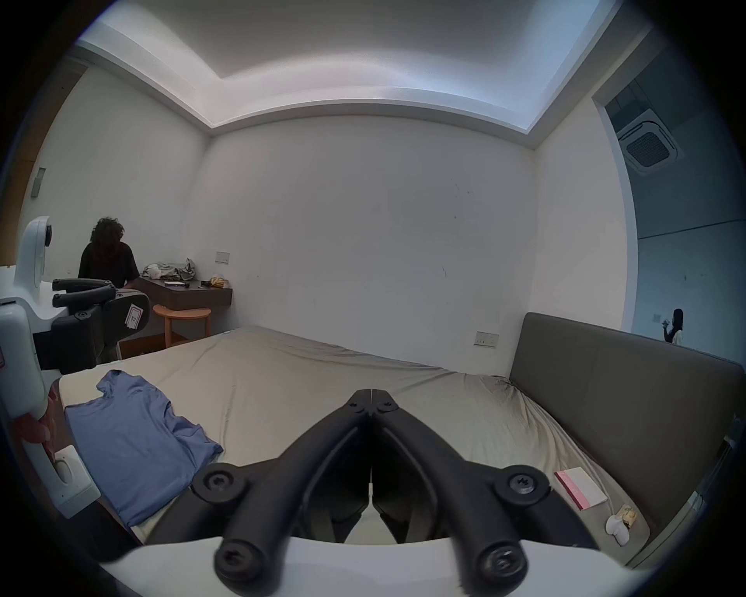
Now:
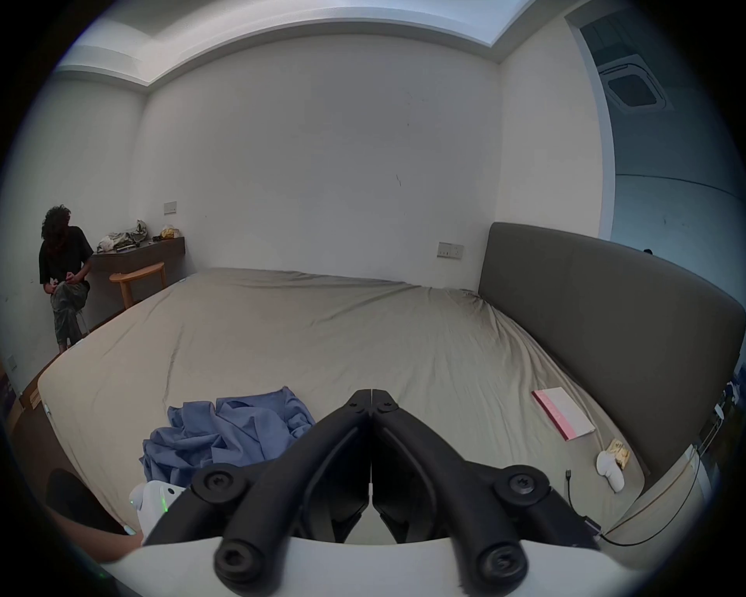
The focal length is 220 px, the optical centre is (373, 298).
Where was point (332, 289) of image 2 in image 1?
[376, 370]
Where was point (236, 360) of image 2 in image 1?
[293, 432]
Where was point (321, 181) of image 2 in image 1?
[373, 266]
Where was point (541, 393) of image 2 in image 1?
[562, 473]
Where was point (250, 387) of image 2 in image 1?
hidden
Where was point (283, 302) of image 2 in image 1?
[332, 379]
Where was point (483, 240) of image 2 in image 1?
[517, 329]
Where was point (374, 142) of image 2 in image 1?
[424, 233]
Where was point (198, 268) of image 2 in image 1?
[242, 323]
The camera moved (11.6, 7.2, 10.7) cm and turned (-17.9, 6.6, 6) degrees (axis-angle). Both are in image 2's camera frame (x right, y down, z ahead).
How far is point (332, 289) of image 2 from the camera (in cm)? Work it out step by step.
In image 1: (376, 370)
Lens distortion: small
Corrected for the turn = (376, 370) rotated by (17.9, -6.6, -6) degrees = (355, 300)
Disparity in x = 355 - 332 = 23 px
Pixels from centre = 355 - 373 = -18 px
Depth = (focal length * move right - pixels from centre * move ahead) / disparity = (220 * 11.6 - (-18) * 10.7) / 23 = (2552 - (-192.6)) / 23 = 2744.6 / 23 = 119.3 cm
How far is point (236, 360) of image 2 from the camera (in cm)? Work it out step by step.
In image 1: (293, 432)
Lens distortion: too large to triangulate
Estimated depth: about 55.4 cm
